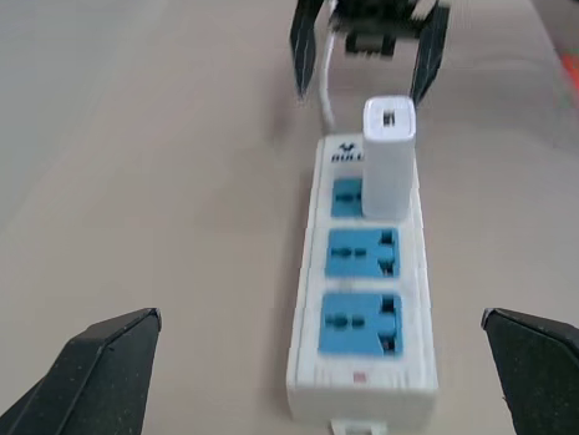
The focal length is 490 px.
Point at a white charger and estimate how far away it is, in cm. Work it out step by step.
Position in the image: (389, 116)
Edge pixels: (387, 218), (390, 96)
Size in pixels = √((390 - 387)² + (218 - 96)²) = 122 px
Physical size ≈ 5.6 cm
Distance from the camera = focal length × physical size / size in pixels = 490 × 5.6 / 122 = 22.5 cm
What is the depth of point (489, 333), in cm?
10.2
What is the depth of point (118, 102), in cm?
43.1
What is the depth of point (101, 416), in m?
0.07
